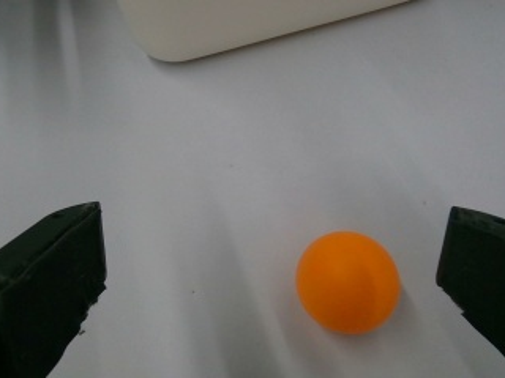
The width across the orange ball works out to 1.5 inches.
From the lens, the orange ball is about 4.9 inches away.
